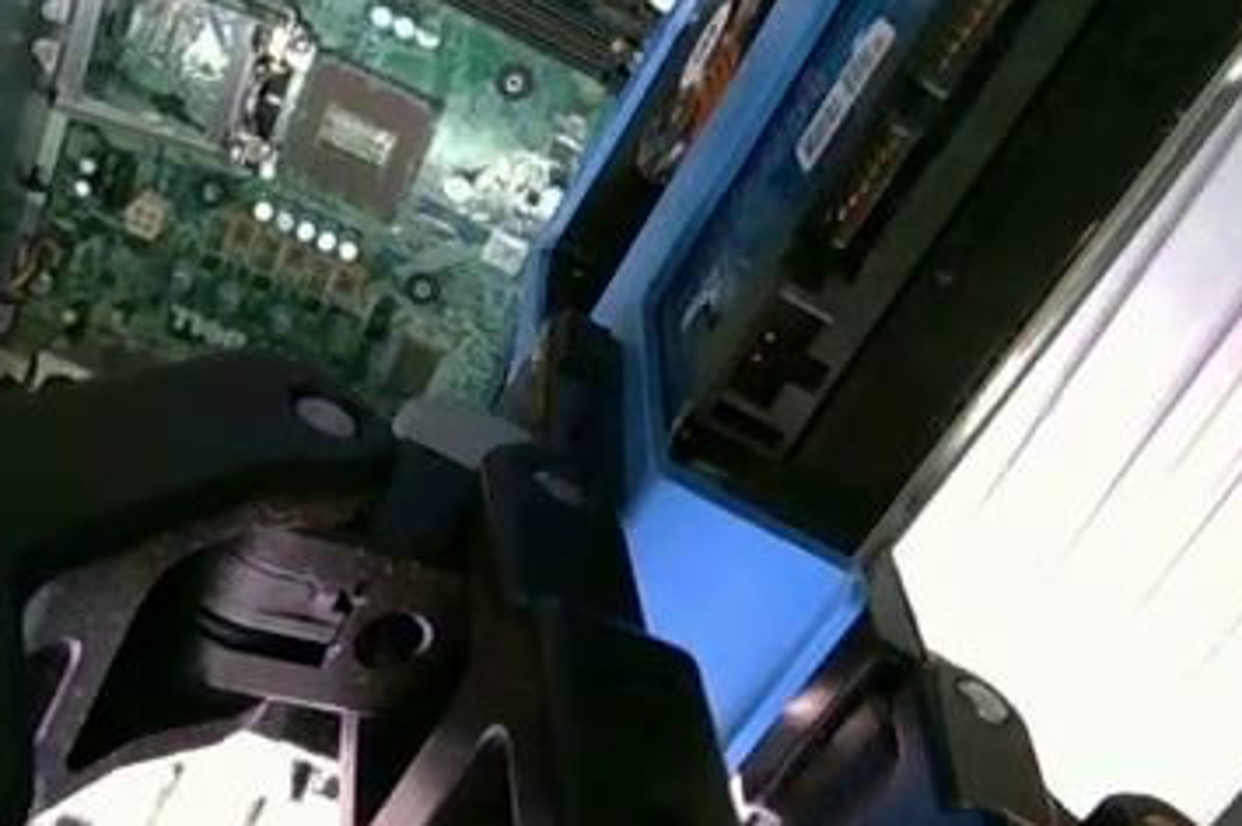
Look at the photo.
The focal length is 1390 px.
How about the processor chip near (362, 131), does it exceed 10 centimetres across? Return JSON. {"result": false}
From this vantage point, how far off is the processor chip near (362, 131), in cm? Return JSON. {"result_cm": 43.7}
